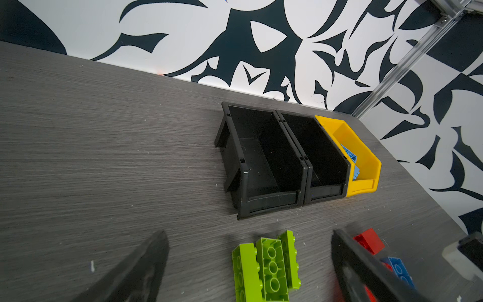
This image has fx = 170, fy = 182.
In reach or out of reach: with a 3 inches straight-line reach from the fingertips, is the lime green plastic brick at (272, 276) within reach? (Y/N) N.
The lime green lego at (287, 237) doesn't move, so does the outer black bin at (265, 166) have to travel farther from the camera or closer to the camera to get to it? Closer.
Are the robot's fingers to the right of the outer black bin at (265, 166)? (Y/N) N.
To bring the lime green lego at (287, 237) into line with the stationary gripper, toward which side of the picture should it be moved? Left.
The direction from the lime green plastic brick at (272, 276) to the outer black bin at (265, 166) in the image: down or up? Up.
